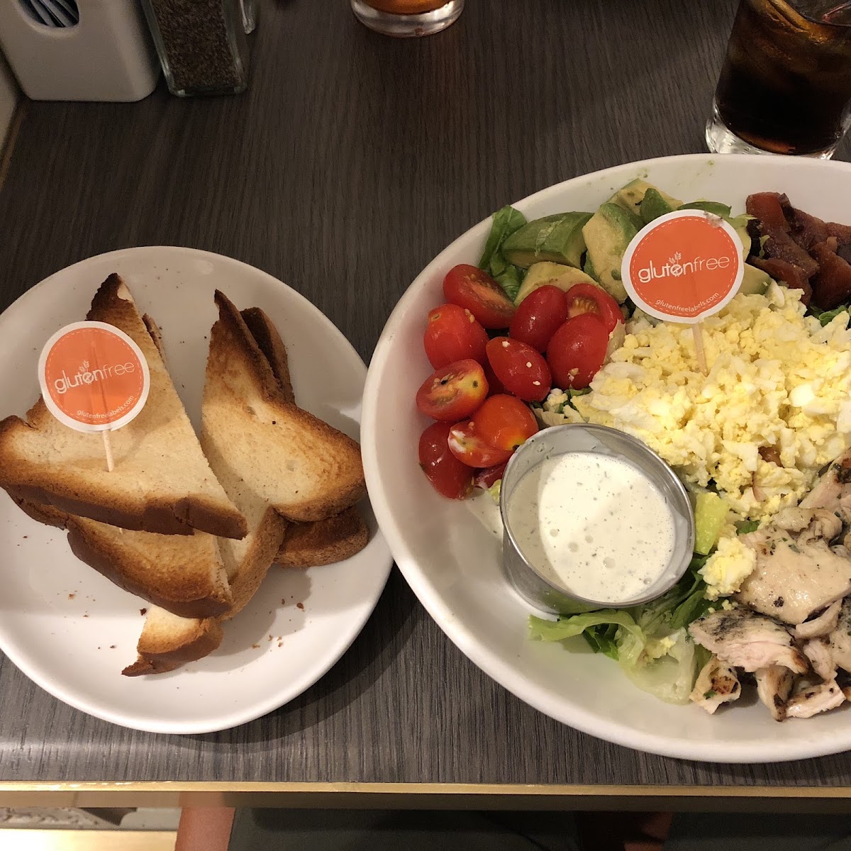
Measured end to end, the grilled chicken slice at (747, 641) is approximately 3.8cm.
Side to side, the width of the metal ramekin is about 6.6cm.
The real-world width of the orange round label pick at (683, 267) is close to 4.2cm.
